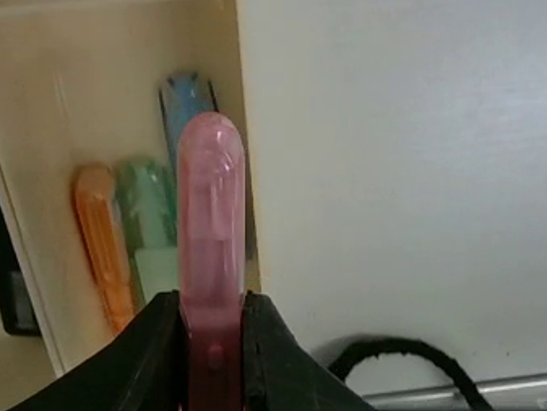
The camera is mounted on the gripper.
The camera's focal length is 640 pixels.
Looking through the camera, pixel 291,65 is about 25 cm away.
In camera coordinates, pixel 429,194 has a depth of 28 cm.
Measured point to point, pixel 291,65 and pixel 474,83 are 7 cm apart.
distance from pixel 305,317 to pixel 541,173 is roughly 12 cm
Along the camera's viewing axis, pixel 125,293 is 27 cm out.
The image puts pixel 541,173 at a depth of 28 cm.
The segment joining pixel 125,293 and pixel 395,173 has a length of 12 cm.
